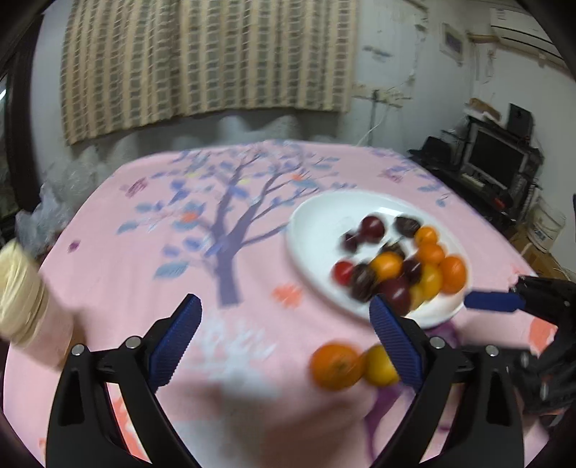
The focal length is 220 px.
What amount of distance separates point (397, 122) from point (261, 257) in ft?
4.20

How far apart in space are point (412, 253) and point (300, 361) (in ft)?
0.71

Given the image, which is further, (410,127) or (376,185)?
(410,127)

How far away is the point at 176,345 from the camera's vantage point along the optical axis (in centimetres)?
7.9

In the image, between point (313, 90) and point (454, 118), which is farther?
point (454, 118)

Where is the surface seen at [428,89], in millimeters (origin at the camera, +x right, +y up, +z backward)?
(904, 926, -938)

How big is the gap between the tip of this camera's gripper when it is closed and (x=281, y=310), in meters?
0.09

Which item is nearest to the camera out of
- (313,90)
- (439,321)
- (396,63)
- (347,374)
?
(347,374)

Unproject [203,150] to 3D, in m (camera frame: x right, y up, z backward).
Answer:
(-0.228, 0.242, -0.558)

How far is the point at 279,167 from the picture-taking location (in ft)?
1.57

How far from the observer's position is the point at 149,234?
28.2 centimetres

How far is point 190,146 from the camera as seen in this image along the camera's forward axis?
925 mm

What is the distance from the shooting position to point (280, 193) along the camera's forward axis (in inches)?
15.55

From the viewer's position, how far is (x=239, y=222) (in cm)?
31.8

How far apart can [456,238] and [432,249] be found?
14.7cm

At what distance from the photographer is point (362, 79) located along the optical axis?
894mm

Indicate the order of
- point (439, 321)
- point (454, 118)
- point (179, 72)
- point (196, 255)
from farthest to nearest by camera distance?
point (454, 118) → point (179, 72) → point (196, 255) → point (439, 321)

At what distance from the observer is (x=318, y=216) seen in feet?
1.05

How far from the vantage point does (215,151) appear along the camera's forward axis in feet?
1.82

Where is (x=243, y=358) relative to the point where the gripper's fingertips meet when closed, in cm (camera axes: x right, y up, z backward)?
(-3.5, -6.9, -3.7)

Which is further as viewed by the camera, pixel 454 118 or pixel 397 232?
pixel 454 118

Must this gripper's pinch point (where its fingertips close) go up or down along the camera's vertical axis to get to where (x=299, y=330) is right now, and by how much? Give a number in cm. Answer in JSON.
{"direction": "down", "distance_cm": 5.2}

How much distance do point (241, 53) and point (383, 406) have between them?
110.7 centimetres

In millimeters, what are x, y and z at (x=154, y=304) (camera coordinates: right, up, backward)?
(-137, -71, -197)

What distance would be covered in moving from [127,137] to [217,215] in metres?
0.91

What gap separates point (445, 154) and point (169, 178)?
4.304 ft

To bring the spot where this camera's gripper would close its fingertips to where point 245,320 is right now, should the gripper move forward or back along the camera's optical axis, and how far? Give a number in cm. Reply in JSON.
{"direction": "forward", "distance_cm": 6.6}
